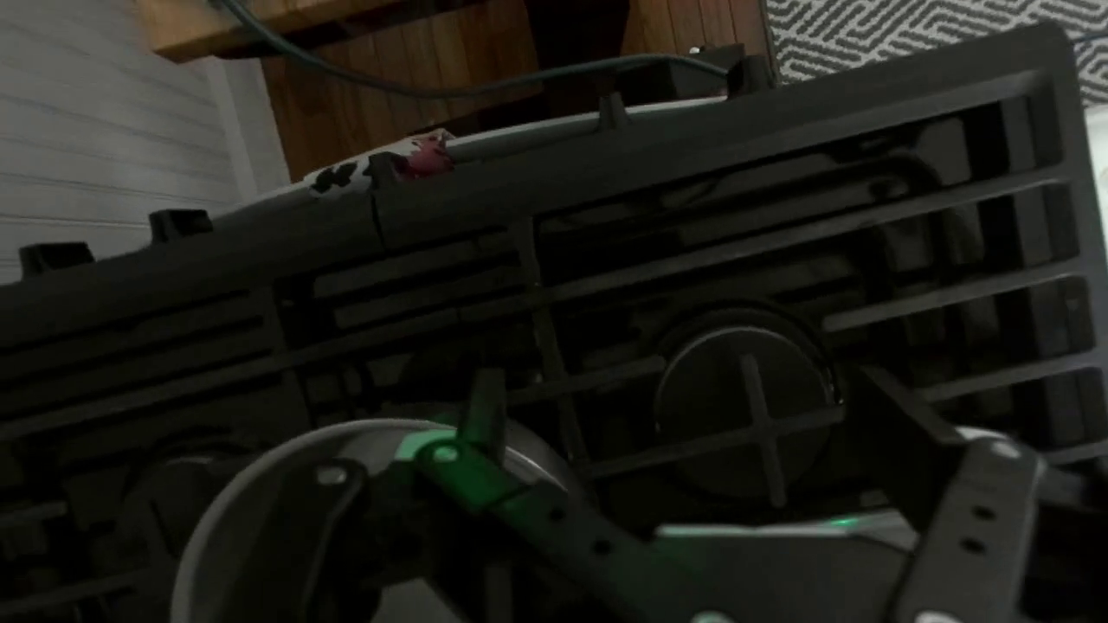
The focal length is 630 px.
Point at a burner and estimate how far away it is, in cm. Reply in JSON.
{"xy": [713, 357], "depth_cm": 39.1}
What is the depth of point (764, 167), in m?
0.359
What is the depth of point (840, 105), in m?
0.329
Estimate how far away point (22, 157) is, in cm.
67.7
